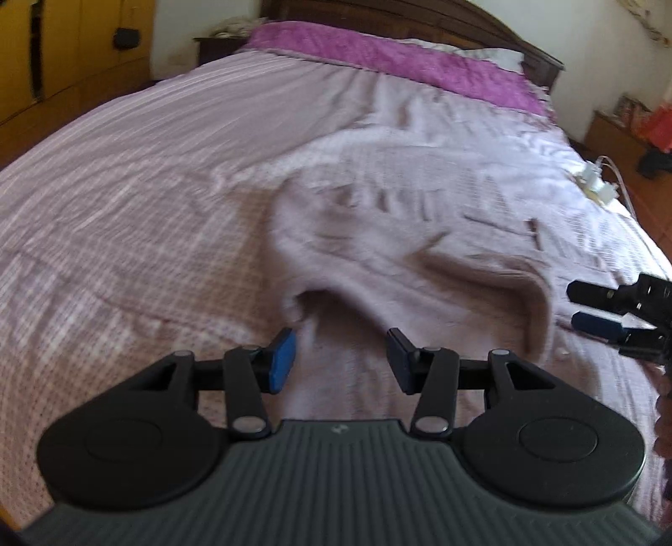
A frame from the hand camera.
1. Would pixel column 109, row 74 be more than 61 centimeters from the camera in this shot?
yes
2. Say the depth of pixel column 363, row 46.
124.0 centimeters
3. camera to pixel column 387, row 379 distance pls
18.9 centimeters
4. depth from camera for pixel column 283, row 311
18.9 centimeters
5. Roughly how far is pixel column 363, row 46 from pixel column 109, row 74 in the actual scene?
178.4 centimeters
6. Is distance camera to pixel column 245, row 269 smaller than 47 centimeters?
yes
